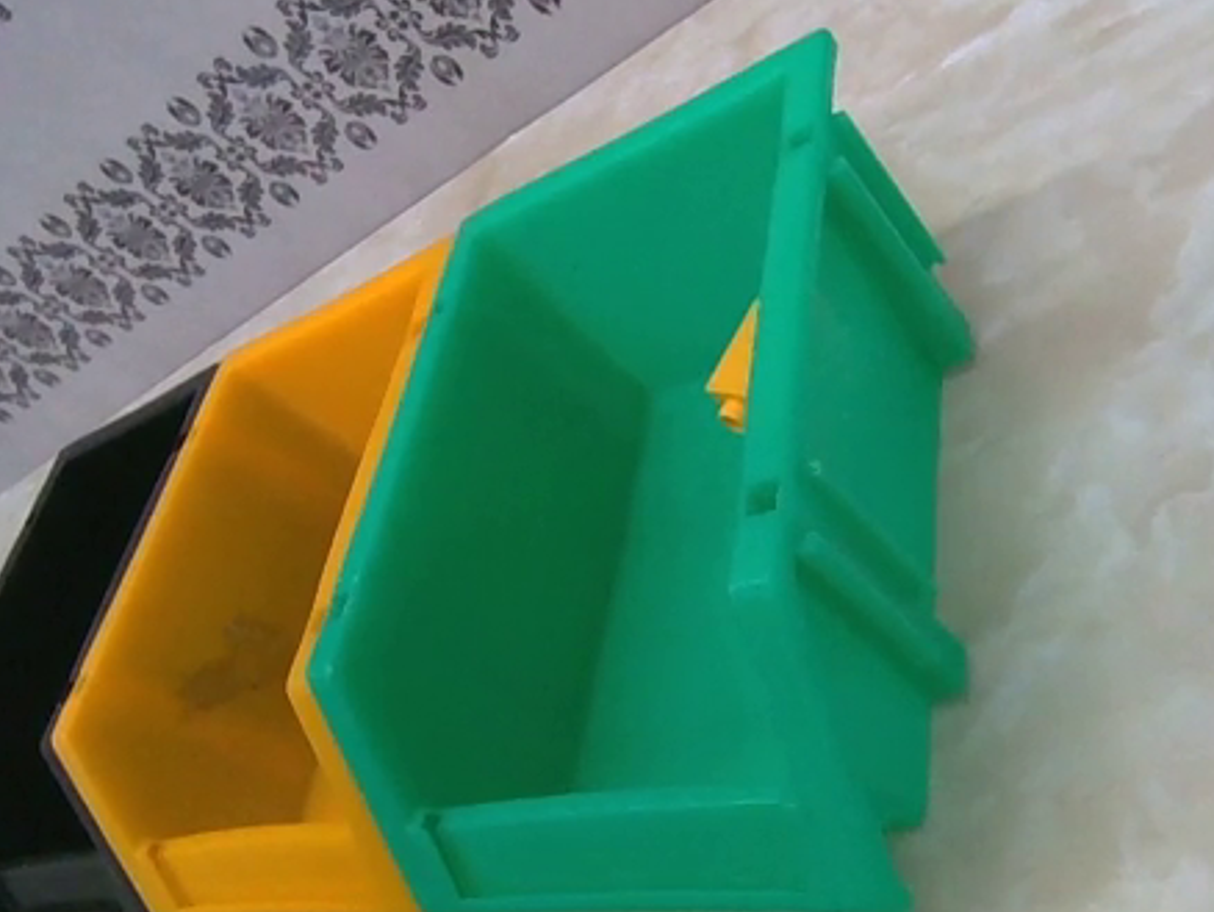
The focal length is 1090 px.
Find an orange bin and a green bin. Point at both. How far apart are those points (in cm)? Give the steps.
Orange bin: pixel (153, 672), depth ~ 32.1 cm
Green bin: pixel (636, 658), depth ~ 29.3 cm
Difference in the image plane ~ 14.6 cm
Depth difference = 32.1 - 29.3 = 2.8 cm
Straight-line distance = sqrt(difference in the image plane**2 + depth difference**2) = sqrt(14.6**2 + 2.8**2) = 14.9 cm
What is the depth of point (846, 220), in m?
0.23
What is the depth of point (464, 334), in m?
0.28
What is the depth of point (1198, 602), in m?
0.21
